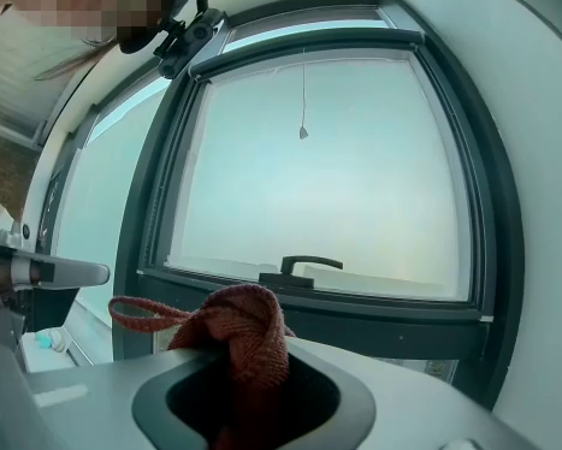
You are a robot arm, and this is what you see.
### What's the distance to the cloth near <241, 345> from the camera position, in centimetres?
7.2cm.

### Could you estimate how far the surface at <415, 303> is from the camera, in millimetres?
275mm.

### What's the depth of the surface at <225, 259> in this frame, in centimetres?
45.0cm.

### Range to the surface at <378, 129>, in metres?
0.437m.

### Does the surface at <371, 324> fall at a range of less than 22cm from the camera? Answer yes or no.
No.

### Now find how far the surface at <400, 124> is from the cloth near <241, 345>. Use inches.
23.1in.

